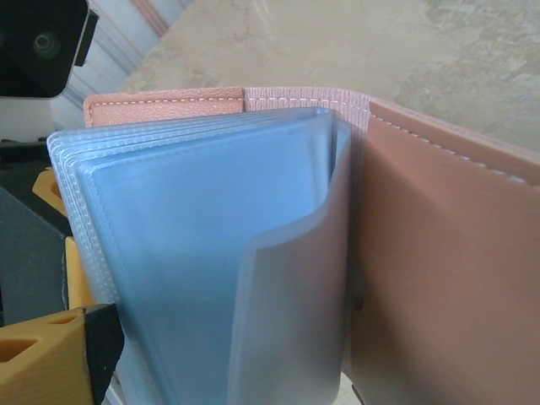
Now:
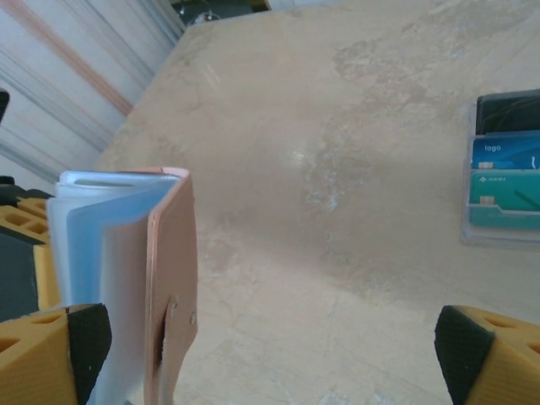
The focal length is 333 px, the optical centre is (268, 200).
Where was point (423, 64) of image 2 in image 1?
out of view
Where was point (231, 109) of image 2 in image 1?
[284, 46]
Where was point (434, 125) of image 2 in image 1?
out of view
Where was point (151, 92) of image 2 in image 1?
[192, 13]
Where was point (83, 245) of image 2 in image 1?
moved
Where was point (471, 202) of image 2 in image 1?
out of view
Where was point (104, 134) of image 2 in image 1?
[133, 55]
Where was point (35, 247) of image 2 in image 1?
moved
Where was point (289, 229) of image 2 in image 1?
hidden
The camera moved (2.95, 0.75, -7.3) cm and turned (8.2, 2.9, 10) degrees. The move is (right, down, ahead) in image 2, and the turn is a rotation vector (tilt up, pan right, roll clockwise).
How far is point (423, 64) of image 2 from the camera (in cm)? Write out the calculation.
Same point in image 1: out of view, so can't triangulate
Depth ≈ 44.5 cm
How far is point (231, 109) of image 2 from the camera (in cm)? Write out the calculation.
Same point in image 1: (284, 46)
Lens distortion: small
With the camera's turn undone = (284, 46) rotated by (-8.2, -2.9, -10) degrees = (245, 101)
Shift in x = 245 - 231 = 14 px
Pixels from centre = 245 - 268 = -23 px
Depth = (focal length × move right - pixels from centre × move ahead) / shift = (333 × 2.95 - (-23) × (-7.3)) / 14 = (982.35 - 167.9) / 14 = 814.45 / 14 = 58.2 cm
